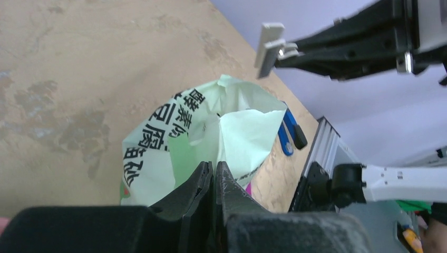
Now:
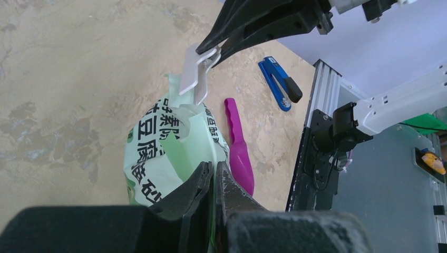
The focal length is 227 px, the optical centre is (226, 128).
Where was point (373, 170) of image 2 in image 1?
hidden
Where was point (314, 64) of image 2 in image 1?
[318, 119]
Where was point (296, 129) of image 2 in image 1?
[294, 175]
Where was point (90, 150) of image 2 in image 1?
[97, 144]
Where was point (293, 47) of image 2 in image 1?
[302, 98]
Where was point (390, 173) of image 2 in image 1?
[373, 242]
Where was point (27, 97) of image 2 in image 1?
[52, 75]
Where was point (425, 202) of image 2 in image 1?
out of view
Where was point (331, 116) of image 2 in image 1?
[328, 171]
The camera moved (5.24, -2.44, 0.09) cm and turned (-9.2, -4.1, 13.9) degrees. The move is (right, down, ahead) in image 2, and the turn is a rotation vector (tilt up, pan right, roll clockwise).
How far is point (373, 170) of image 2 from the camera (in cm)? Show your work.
Match in image 1: hidden, so can't triangulate
Estimated depth ≈ 65.1 cm
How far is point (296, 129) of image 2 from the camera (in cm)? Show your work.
Match in image 1: (294, 175)
Lens distortion: small
Corrected for the turn = (294, 175) rotated by (9.2, 4.1, -13.9) degrees = (316, 119)
Shift in x = 316 - 296 = 20 px
Pixels from centre = 316 - 226 = 90 px
Depth = (focal length × move right - pixels from centre × move ahead) / shift = (227 × 5.24 - 90 × 0.09) / 20 = (1189.48 - 8.1) / 20 = 1181.38 / 20 = 59.1 cm
